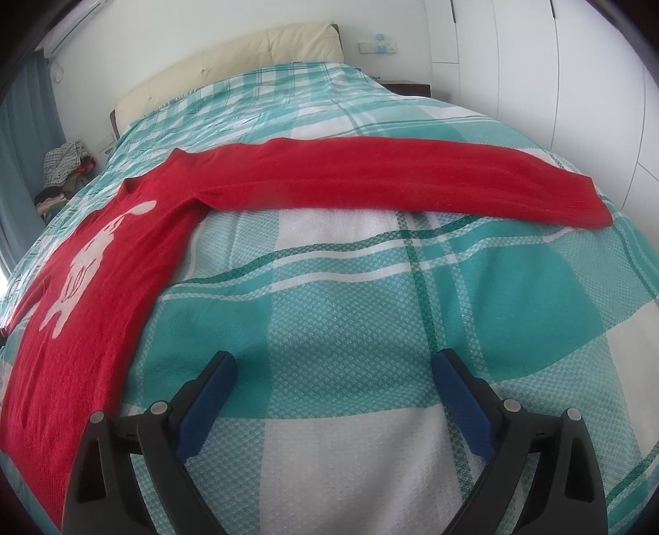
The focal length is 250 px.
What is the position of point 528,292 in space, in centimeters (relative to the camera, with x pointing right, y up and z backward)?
(9.9, -0.5, -10.0)

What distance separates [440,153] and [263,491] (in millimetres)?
235

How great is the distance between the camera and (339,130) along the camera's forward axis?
0.26 m

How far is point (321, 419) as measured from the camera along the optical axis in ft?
0.27

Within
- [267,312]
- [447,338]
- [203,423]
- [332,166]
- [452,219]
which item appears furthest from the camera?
[332,166]

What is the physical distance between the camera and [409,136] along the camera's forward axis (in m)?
0.21

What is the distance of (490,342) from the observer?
0.298 feet

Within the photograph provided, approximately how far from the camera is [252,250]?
15.8 cm

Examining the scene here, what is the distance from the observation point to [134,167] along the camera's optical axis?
2.034 ft

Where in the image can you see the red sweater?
(103, 264)

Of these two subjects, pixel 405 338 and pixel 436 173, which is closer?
pixel 405 338

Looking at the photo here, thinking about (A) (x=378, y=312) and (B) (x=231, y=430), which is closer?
(B) (x=231, y=430)

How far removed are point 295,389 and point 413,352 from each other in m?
0.05

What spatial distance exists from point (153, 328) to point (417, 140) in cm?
24.7

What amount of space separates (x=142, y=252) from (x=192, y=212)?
59mm

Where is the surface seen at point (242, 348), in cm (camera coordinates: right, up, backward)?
(-4.1, -3.0, -10.8)

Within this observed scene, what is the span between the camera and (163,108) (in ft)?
3.32

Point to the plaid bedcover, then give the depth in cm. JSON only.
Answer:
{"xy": [330, 313], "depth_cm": 11.3}

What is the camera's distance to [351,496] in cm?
6.2
